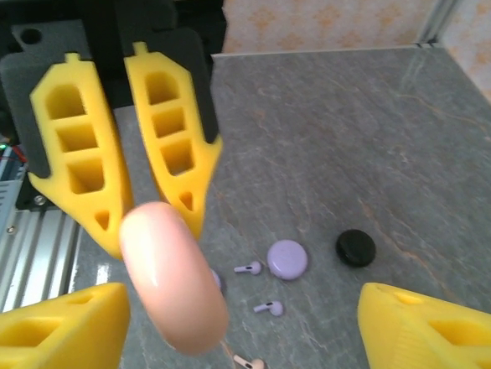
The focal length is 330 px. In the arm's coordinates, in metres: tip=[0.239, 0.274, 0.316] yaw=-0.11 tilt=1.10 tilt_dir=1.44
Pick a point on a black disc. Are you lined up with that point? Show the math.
Black disc: pixel (355, 246)
Spot straight below the gripper: below the image
Offset right in the image: about 0.150 m
Offset up in the image: about 0.147 m
Image right, in the arm's axes = (cos(yaw), sin(yaw)) = (cos(-0.11), sin(-0.11)) = (0.994, -0.110)
Image up, in the arm's axes = (-sin(yaw), cos(yaw)) = (0.110, 0.994)
Move = offset right * image right + offset up * image up = 0.150 * (0.994, -0.110) + 0.147 * (0.110, 0.994) = (0.165, 0.130) m
Target = tip + move = (0.239, 0.274) + (0.165, 0.130) = (0.404, 0.404) m
Length of the move = sqrt(0.165^2 + 0.130^2) = 0.210 m
Lined up (within 0.02 m)? 0.210 >= 0.02, so no
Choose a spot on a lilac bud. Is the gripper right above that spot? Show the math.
Lilac bud: pixel (247, 267)
Spot straight below the gripper: below the image
Offset right in the image: about 0.016 m
Offset up in the image: about 0.123 m
Image right, in the arm's axes = (cos(yaw), sin(yaw)) = (cos(-0.11), sin(-0.11)) = (0.994, -0.110)
Image up, in the arm's axes = (-sin(yaw), cos(yaw)) = (0.110, 0.994)
Move = offset right * image right + offset up * image up = 0.016 * (0.994, -0.110) + 0.123 * (0.110, 0.994) = (0.029, 0.121) m
Target = tip + move = (0.239, 0.274) + (0.029, 0.121) = (0.268, 0.395) m
Length of the move = sqrt(0.029^2 + 0.121^2) = 0.124 m
Lined up (within 0.02 m)? 0.124 >= 0.02, so no
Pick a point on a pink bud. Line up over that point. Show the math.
Pink bud: pixel (250, 364)
Spot straight below the gripper: below the image
Offset right in the image: about 0.019 m
Offset up in the image: about 0.020 m
Image right, in the arm's axes = (cos(yaw), sin(yaw)) = (cos(-0.11), sin(-0.11)) = (0.994, -0.110)
Image up, in the arm's axes = (-sin(yaw), cos(yaw)) = (0.110, 0.994)
Move = offset right * image right + offset up * image up = 0.019 * (0.994, -0.110) + 0.020 * (0.110, 0.994) = (0.021, 0.018) m
Target = tip + move = (0.239, 0.274) + (0.021, 0.018) = (0.260, 0.292) m
Length of the move = sqrt(0.021^2 + 0.018^2) = 0.028 m
Lined up already (within 0.02 m)? 0.028 >= 0.02, so no
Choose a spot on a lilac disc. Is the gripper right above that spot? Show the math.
Lilac disc: pixel (288, 258)
Spot straight below the gripper: below the image
Offset right in the image: about 0.065 m
Offset up in the image: about 0.132 m
Image right, in the arm's axes = (cos(yaw), sin(yaw)) = (cos(-0.11), sin(-0.11)) = (0.994, -0.110)
Image up, in the arm's axes = (-sin(yaw), cos(yaw)) = (0.110, 0.994)
Move = offset right * image right + offset up * image up = 0.065 * (0.994, -0.110) + 0.132 * (0.110, 0.994) = (0.079, 0.124) m
Target = tip + move = (0.239, 0.274) + (0.079, 0.124) = (0.318, 0.398) m
Length of the move = sqrt(0.079^2 + 0.124^2) = 0.147 m
Lined up (within 0.02 m)? 0.147 >= 0.02, so no
